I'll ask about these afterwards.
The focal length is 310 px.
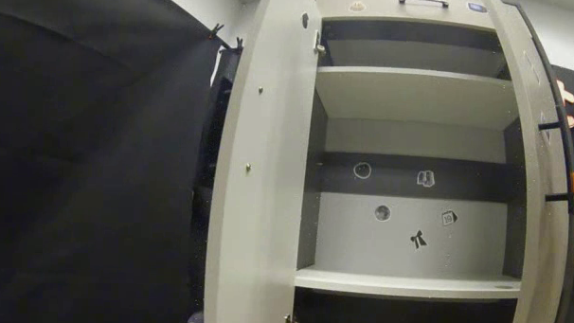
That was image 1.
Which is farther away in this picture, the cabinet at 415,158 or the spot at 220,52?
The spot at 220,52.
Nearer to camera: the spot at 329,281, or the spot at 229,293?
The spot at 229,293.
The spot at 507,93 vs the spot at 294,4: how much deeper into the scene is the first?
7.4 cm.
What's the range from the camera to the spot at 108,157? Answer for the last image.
77.4 cm.
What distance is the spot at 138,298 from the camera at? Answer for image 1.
78.9 cm.
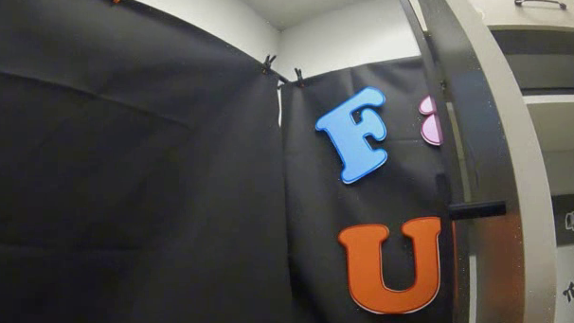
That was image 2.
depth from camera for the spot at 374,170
95.0 cm.
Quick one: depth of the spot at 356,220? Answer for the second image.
92.0 cm.
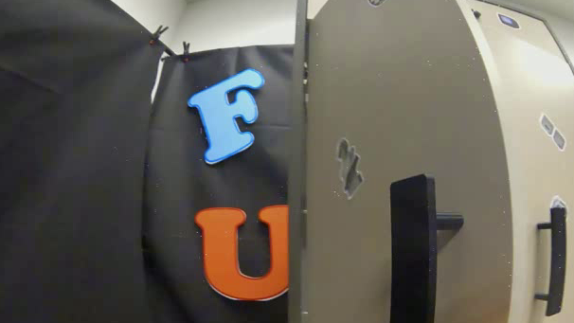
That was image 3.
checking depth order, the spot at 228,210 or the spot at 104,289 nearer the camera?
The spot at 104,289.
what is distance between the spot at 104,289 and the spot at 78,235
17.8 cm.
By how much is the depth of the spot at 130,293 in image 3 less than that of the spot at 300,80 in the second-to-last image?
46.0 cm.
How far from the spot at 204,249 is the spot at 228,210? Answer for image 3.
15.8 cm.
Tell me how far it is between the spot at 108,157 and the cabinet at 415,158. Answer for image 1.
82.9 cm.
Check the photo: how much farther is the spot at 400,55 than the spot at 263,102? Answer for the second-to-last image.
32.8 cm.
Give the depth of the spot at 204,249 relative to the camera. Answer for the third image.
87.5 cm.
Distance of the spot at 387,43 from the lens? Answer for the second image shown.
144.0 cm.
